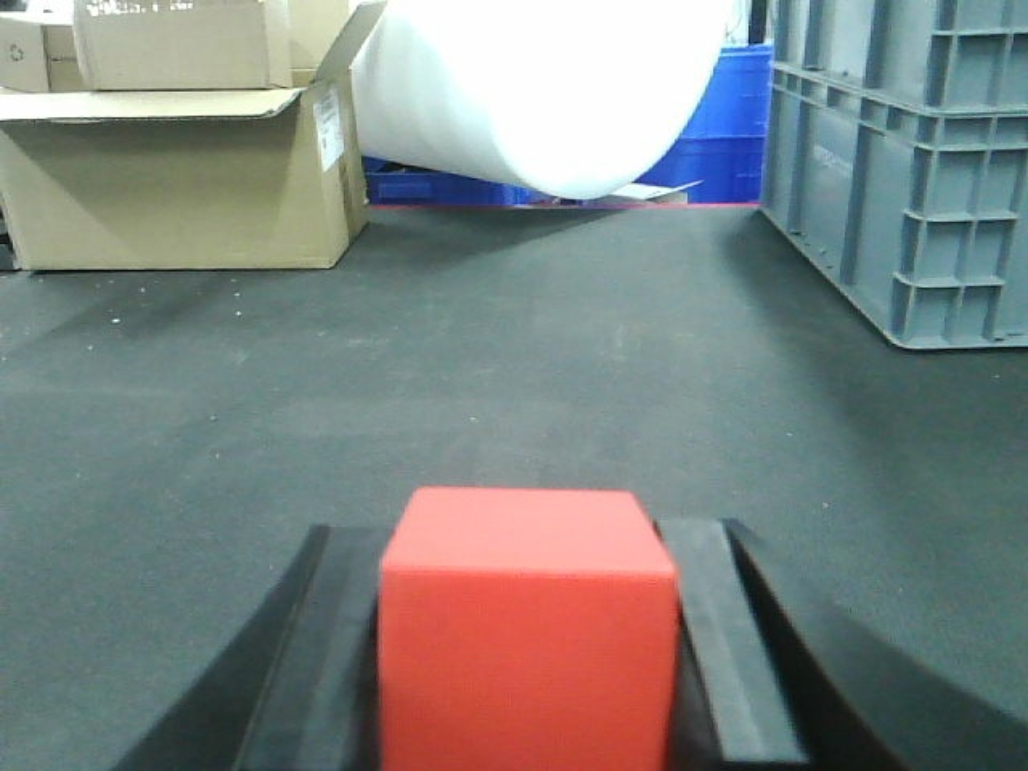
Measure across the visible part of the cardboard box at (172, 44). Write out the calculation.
Actual size ≈ 27.8 cm
Edges: (77, 44), (288, 44)
Size in pixels = 288 − 77 = 211 px
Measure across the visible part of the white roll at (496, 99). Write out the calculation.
Actual size ≈ 56.1 cm
Edges: (357, 99), (699, 99)
Size in pixels = 699 − 357 = 342 px
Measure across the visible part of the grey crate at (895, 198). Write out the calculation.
Actual size ≈ 23.5 cm
Edges: (895, 105), (895, 342)
Size in pixels = 342 − 105 = 237 px
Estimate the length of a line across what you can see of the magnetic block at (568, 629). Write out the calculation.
Actual size ≈ 3.2 cm
Edges: (379, 629), (677, 629)
Size in pixels = 677 − 379 = 298 px
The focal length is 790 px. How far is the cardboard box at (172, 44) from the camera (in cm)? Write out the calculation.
Depth = focal length × actual size / size in pixels = 790 × 27.8 / 211 = 104.1 cm
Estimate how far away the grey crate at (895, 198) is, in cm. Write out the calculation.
Depth = focal length × actual size / size in pixels = 790 × 23.5 / 237 = 78.3 cm
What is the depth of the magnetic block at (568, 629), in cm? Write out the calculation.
Depth = focal length × actual size / size in pixels = 790 × 3.2 / 298 = 8.5 cm
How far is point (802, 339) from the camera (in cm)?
83.5
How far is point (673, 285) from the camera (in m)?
0.994
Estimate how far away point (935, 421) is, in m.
0.675
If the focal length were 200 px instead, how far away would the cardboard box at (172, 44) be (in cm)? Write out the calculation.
Depth = focal length × actual size / size in pixels = 200 × 27.8 / 211 = 26.4 cm
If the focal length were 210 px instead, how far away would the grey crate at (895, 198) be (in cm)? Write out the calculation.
Depth = focal length × actual size / size in pixels = 210 × 23.5 / 237 = 20.8 cm
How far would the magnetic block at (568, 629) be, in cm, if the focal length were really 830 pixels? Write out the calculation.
Depth = focal length × actual size / size in pixels = 830 × 3.2 / 298 = 8.9 cm
